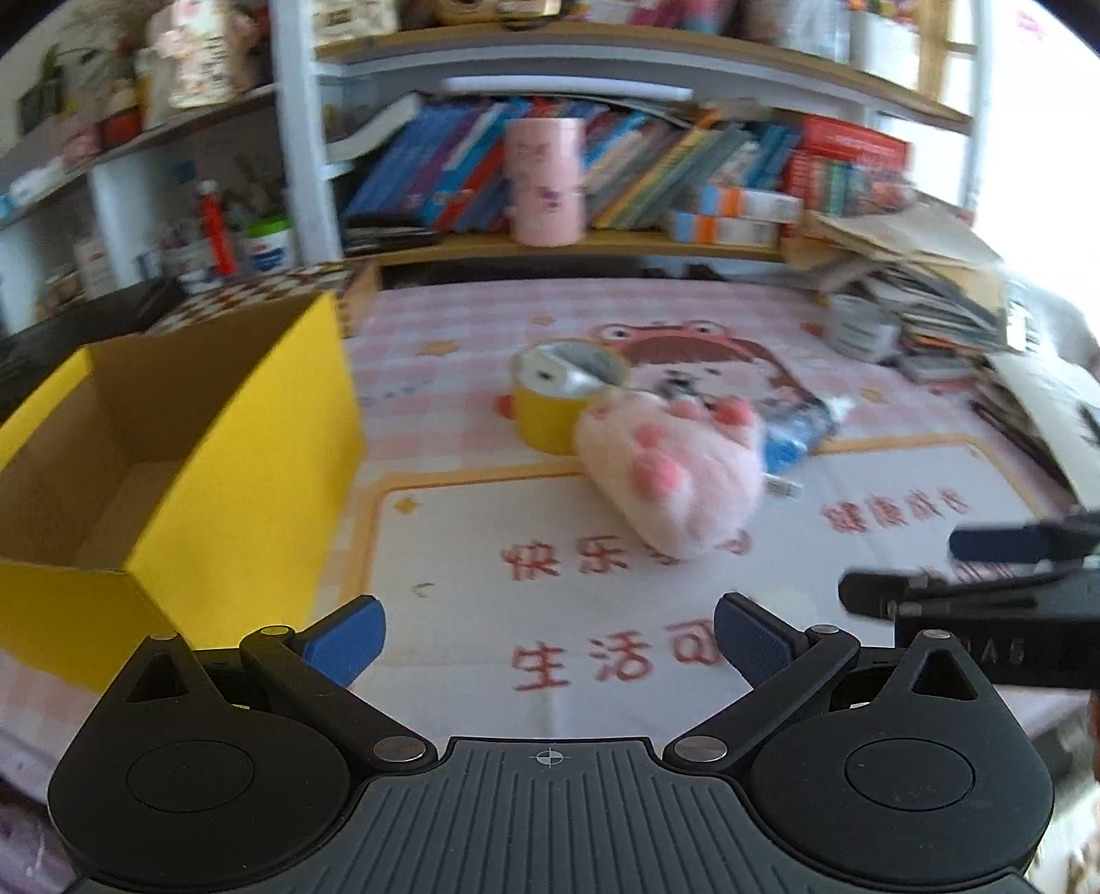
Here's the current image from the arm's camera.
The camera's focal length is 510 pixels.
Operator: Suppose the lens is sharp at the distance of the pink plush toy. Is the pink cylinder seen at (x=544, y=150) blurry from being behind the focus or in front of the focus?
Robot: behind the focus
Operator: Which has less clearance from the photo's bottom edge, the pink cylinder seen at (x=544, y=150) or the pink plush toy?
Robot: the pink plush toy
